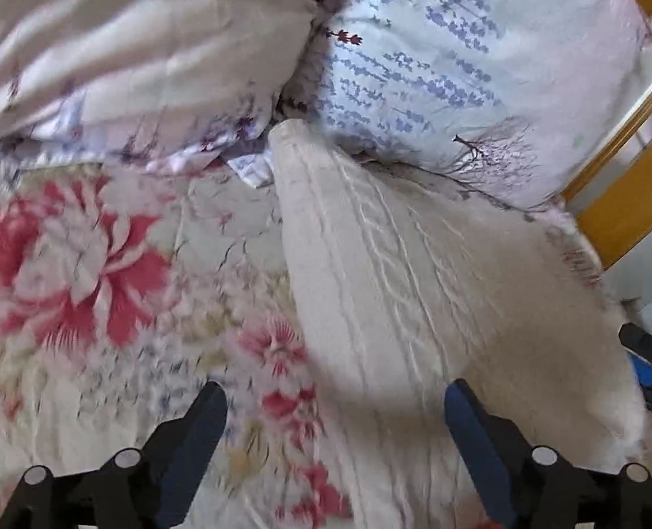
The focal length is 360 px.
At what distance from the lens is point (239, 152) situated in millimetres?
237

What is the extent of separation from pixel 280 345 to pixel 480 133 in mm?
269

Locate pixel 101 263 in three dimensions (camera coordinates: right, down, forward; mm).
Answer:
(-113, -3, 153)

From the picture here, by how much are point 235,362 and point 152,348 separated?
0.126 ft

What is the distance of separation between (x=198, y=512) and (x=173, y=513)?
55mm

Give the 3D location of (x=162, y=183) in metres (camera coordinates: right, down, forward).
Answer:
(-0.102, -0.052, 0.201)

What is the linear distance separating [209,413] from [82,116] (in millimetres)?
175

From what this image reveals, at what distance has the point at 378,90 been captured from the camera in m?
0.252

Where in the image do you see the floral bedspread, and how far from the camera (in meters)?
(69, 277), 0.136 meters

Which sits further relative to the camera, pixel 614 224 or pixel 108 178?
pixel 614 224

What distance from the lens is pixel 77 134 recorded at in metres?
0.159

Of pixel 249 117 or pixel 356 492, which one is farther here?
pixel 249 117

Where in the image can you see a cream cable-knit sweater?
(431, 290)

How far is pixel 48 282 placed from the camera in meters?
0.129

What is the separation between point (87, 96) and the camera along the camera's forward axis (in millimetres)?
147

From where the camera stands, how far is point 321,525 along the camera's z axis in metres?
0.115

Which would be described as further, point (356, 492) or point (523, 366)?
point (523, 366)

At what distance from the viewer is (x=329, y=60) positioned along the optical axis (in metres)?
0.238

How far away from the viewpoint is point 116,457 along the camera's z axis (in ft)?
0.211
